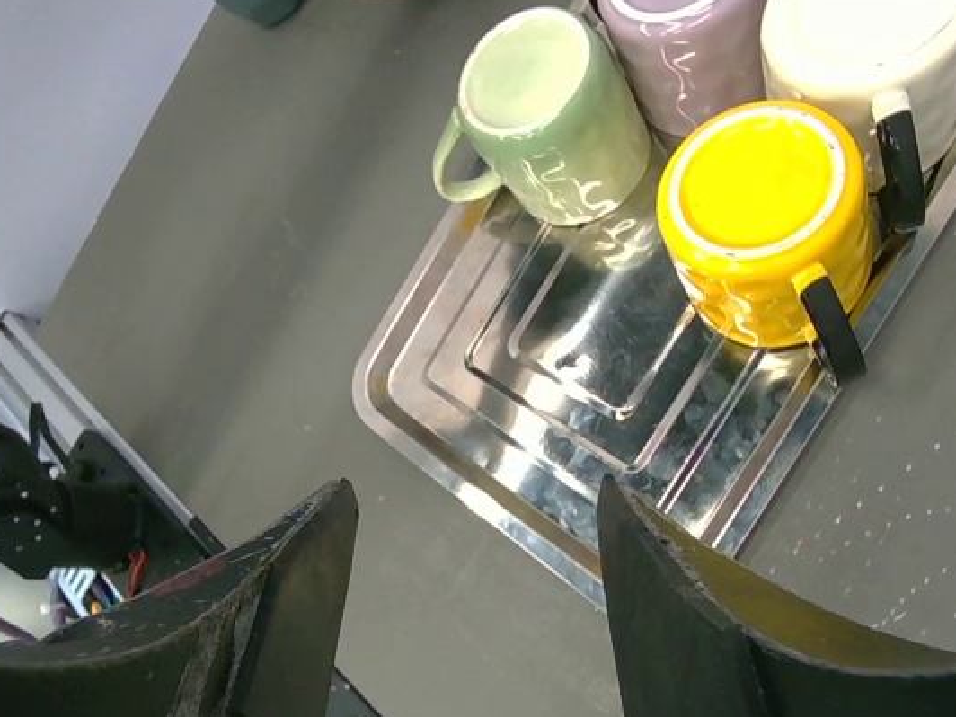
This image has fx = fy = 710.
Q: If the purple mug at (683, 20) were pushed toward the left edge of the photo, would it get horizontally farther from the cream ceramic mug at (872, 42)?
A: yes
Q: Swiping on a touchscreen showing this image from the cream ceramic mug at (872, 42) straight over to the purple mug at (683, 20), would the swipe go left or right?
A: left
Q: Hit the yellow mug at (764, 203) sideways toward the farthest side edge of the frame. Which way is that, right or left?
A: left
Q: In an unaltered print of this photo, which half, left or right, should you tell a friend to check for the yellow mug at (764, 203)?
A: right
